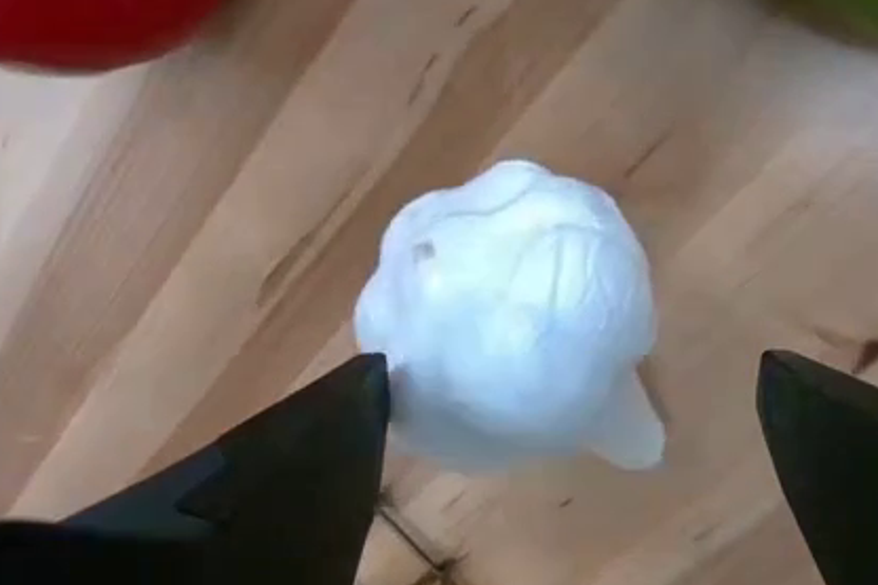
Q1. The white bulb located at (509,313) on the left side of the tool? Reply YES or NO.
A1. YES

